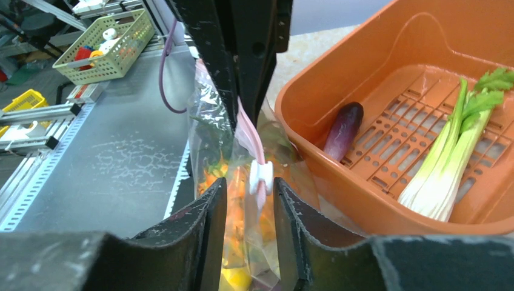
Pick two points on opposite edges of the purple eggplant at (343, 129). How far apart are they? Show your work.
Real size ~ 4.0 cm
Opposite edges: (333, 125), (355, 135)
Size in pixels = sqrt((355 - 333)**2 + (135 - 125)**2) = 24 px
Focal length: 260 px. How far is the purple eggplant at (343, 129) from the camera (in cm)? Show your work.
Distance from the camera = focal length * real size / size in pixels = 260 * 4.0 / 24 = 43.3 cm
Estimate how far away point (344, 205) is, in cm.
34.6
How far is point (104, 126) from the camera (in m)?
0.672
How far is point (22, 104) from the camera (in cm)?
227.7
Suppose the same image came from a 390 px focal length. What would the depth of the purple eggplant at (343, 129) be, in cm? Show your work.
Distance from the camera = focal length * real size / size in pixels = 390 * 4.0 / 24 = 65.0 cm
